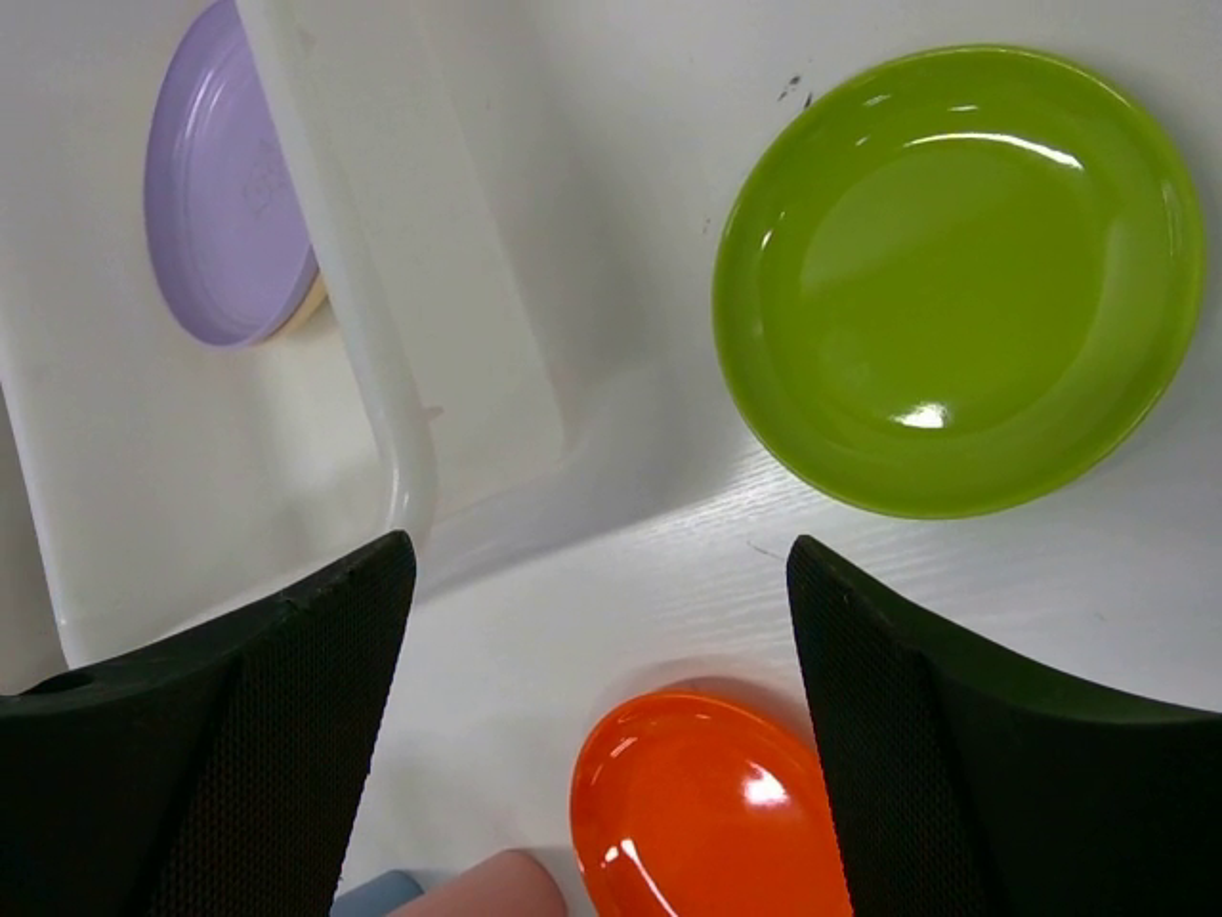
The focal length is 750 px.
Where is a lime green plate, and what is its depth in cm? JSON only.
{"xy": [955, 277], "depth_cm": 24.9}
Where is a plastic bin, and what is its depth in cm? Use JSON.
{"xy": [373, 381], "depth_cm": 23.6}
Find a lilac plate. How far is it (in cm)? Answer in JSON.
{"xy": [220, 182], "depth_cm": 46.6}
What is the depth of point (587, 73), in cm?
32.9
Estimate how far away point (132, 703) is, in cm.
6.7
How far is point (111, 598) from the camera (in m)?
0.410
